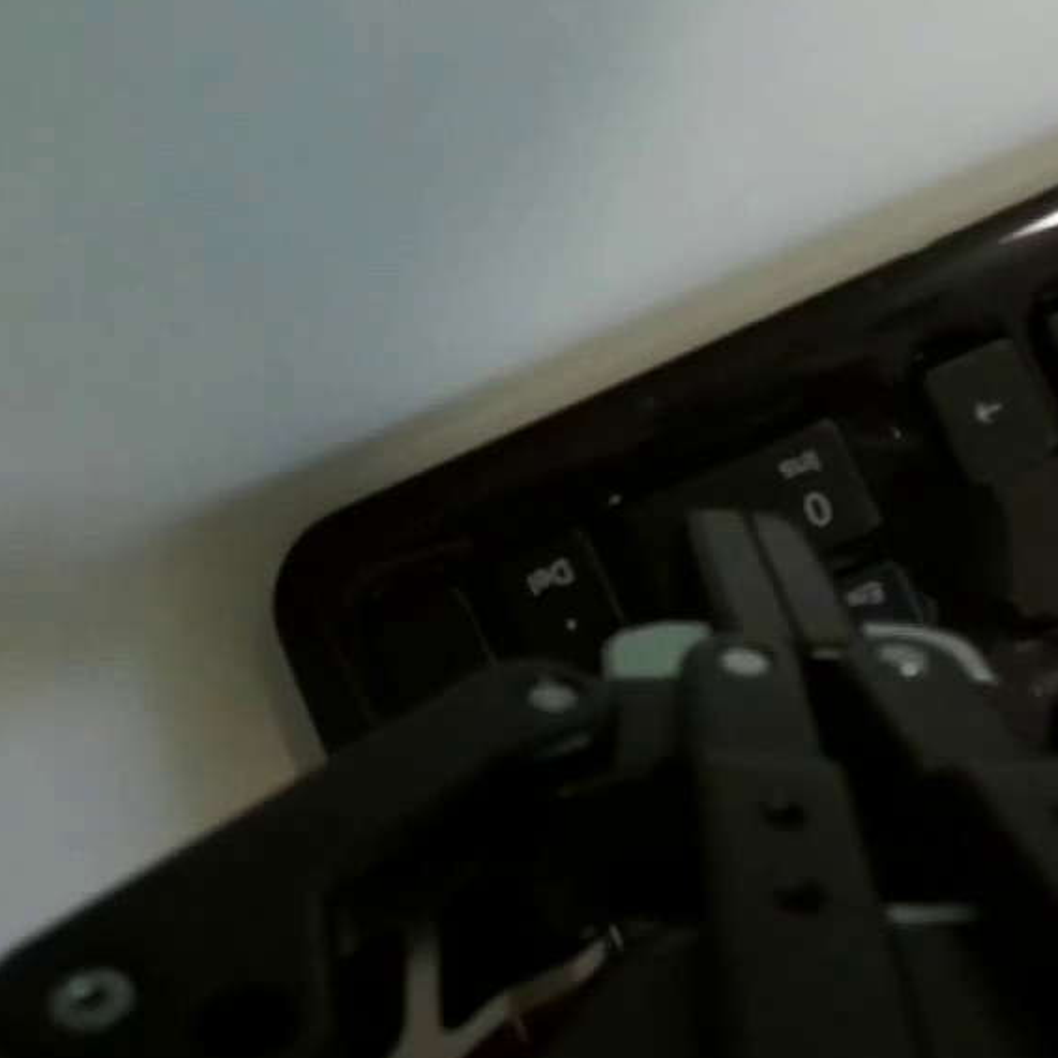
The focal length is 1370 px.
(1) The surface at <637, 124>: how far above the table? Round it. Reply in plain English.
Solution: It's 0 inches up.
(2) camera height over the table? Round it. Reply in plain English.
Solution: The camera is at 8 inches.
